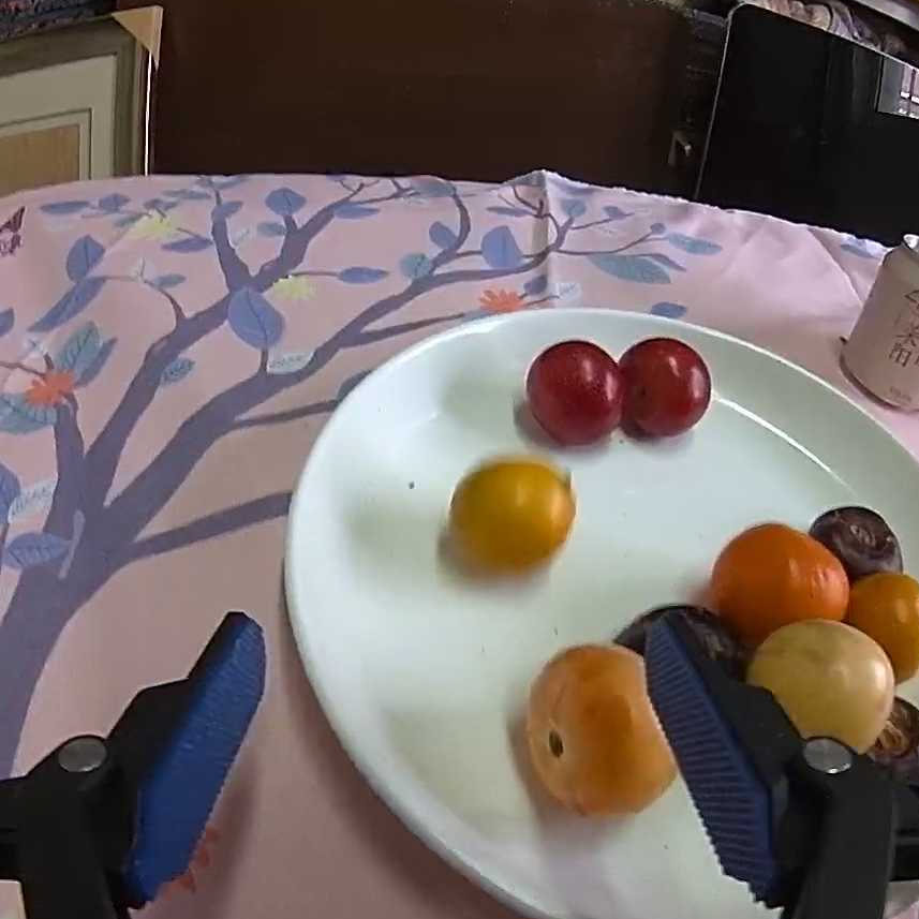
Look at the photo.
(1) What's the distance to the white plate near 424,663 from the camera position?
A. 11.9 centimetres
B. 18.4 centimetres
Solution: B
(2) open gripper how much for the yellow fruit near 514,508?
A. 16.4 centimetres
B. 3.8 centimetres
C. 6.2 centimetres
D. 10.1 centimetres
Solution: B
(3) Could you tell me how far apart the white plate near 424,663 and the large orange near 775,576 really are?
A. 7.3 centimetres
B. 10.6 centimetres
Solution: B
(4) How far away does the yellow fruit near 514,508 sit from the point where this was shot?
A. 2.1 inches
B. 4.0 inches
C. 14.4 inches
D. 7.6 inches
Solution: D
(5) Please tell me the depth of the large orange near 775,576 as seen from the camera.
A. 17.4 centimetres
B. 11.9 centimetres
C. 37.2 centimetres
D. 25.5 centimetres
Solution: A
